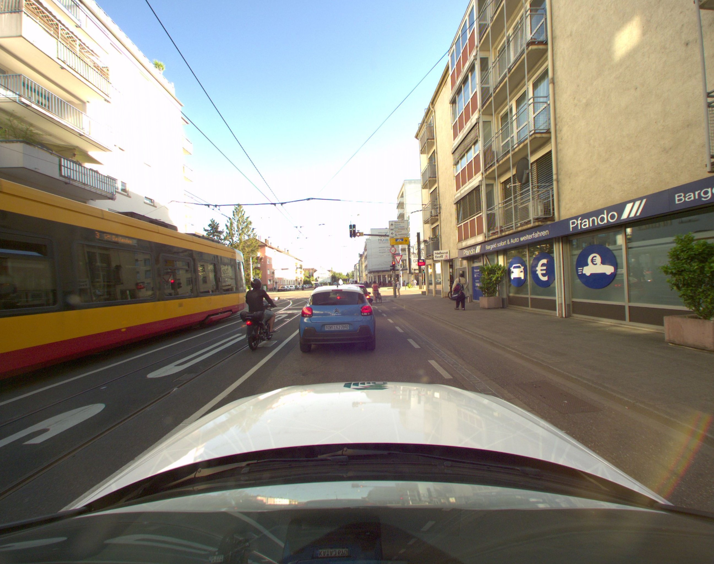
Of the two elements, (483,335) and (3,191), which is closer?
(3,191)

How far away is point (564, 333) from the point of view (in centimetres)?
622

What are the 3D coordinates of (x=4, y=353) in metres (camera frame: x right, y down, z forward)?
(-5.28, 1.06, 3.95)

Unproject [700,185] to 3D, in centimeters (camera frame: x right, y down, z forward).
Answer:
(581, -161, 459)

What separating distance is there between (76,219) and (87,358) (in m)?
3.13

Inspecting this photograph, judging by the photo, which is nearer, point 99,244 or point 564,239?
point 99,244

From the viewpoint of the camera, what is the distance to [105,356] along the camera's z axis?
6.27 meters

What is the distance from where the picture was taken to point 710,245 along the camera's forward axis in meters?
4.79

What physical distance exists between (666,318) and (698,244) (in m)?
1.40

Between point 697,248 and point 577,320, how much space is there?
3.58m

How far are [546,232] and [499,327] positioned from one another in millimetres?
3422

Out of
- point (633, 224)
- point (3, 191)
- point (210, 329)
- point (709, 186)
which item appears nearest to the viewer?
point (3, 191)

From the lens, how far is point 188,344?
7.13 metres

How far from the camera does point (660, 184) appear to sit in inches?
220

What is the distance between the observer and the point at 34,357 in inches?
170

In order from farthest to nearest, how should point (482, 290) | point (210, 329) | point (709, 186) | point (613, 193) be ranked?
point (482, 290)
point (210, 329)
point (613, 193)
point (709, 186)

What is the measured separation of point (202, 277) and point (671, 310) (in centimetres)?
1268

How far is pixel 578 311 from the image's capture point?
7.83 metres

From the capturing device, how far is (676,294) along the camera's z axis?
461 cm

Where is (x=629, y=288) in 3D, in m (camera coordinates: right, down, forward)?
(6.44, 0.20, 6.44)

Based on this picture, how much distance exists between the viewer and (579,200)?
755 centimetres

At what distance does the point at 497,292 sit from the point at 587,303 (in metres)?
3.91

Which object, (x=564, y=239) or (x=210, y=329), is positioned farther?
(x=210, y=329)
